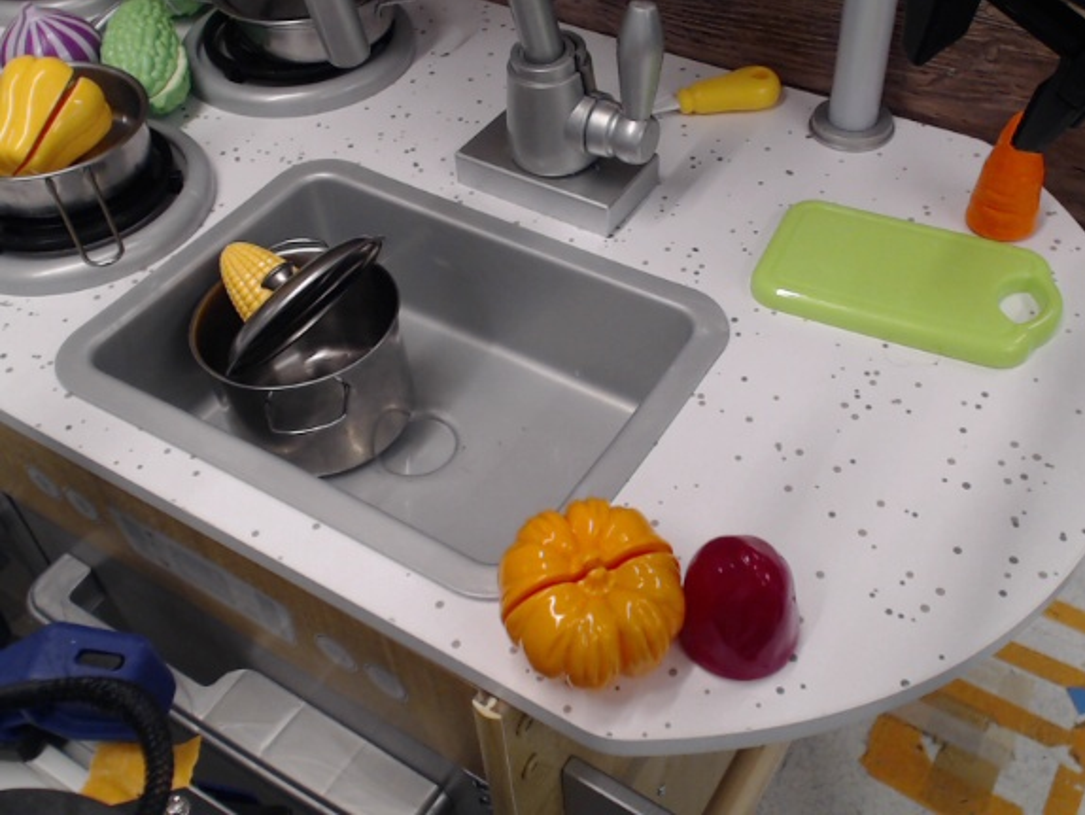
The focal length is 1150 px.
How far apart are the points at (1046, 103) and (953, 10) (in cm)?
5.8
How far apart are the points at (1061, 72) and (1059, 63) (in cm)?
0.3
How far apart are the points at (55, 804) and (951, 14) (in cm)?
38.1
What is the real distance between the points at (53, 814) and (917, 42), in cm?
36.9
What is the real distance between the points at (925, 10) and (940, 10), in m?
0.007
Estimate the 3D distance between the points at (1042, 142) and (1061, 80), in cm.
3.0
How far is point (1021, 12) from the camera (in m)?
0.39
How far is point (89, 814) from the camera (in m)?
0.26
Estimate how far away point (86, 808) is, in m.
0.26
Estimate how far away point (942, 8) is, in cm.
41.8
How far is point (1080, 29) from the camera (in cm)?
38.2
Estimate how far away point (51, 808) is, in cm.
26.3
